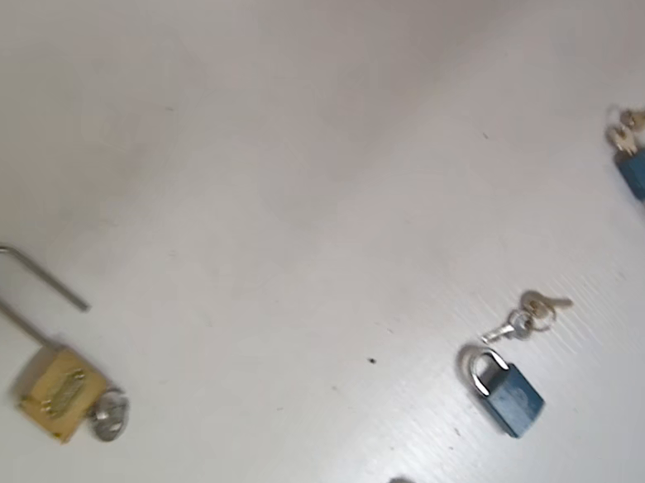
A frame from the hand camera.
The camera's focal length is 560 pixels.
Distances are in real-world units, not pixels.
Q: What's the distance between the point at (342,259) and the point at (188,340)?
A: Roughly 87 mm.
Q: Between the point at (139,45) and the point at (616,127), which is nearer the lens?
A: The point at (139,45).
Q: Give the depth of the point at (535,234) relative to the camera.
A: Roughly 326 mm.
